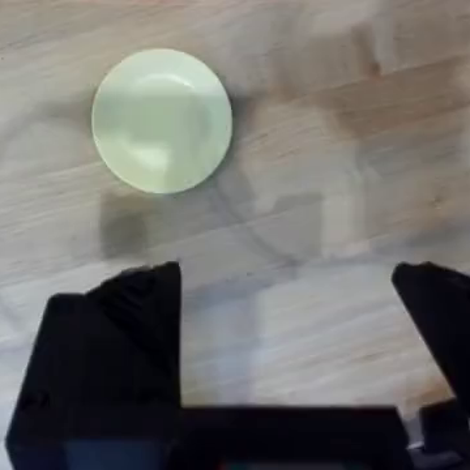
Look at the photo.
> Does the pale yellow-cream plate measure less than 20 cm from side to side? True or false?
true
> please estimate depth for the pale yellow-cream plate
39.2 cm
